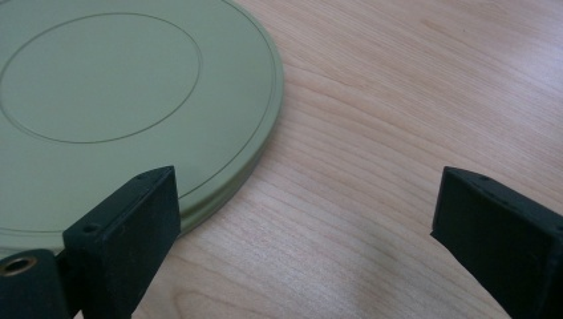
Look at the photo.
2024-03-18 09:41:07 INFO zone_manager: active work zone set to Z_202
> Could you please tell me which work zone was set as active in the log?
Z_202
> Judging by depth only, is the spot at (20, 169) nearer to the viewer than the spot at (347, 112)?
yes
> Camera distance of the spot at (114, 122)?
3.9in
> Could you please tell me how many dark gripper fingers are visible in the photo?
Two
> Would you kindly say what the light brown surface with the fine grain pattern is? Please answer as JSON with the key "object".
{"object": "wood-grain tabletop"}
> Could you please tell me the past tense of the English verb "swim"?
Swam
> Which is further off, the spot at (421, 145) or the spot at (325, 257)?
the spot at (421, 145)
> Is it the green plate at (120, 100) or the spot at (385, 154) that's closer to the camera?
the green plate at (120, 100)
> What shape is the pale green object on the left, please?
Round, like a disc
